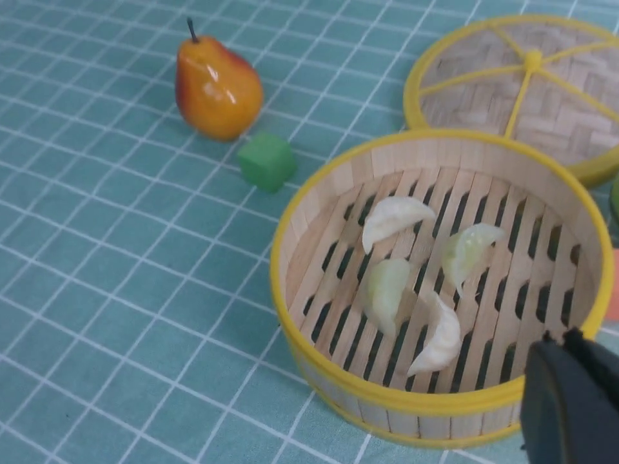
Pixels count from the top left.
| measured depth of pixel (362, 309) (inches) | 15.8 |
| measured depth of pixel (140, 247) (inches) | 20.2 |
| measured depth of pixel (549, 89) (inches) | 19.5 |
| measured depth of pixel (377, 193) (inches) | 18.3 |
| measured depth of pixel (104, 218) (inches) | 21.4 |
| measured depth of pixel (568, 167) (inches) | 17.9 |
